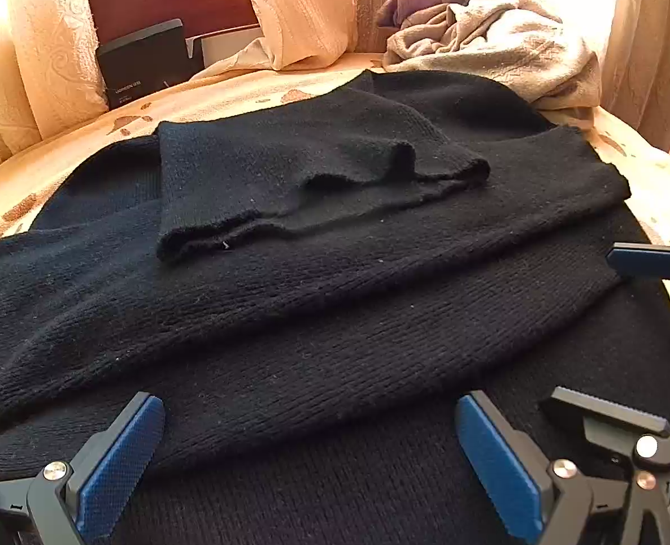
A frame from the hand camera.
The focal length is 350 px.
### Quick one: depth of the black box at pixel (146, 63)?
28.9 cm

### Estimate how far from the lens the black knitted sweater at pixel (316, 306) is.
11.8 cm

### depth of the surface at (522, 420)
10.2 cm

